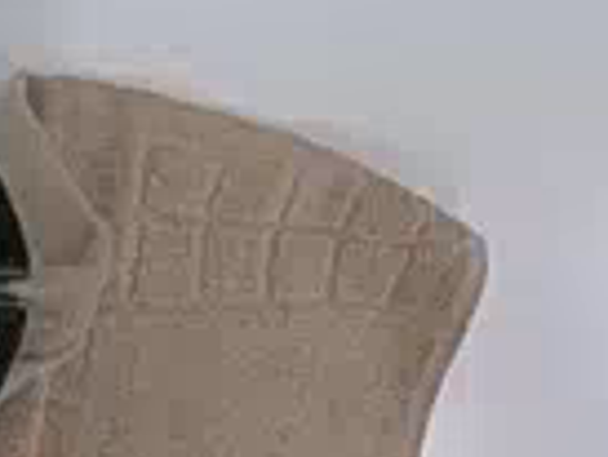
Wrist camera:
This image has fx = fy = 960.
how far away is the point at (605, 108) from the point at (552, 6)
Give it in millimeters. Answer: The distance from the point at (552, 6) to the point at (605, 108) is 69mm.
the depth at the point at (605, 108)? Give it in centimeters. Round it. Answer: The point at (605, 108) lies at roughly 49cm from the camera.
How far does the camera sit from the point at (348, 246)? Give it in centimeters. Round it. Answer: The camera is separated from the point at (348, 246) by 38cm.
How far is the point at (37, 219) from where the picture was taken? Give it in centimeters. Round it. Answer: The point at (37, 219) has a depth from the camera of 30cm.
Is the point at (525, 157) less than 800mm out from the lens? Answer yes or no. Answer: Yes.
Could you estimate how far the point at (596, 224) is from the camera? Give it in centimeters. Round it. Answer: The distance between the lens and the point at (596, 224) is 50cm.
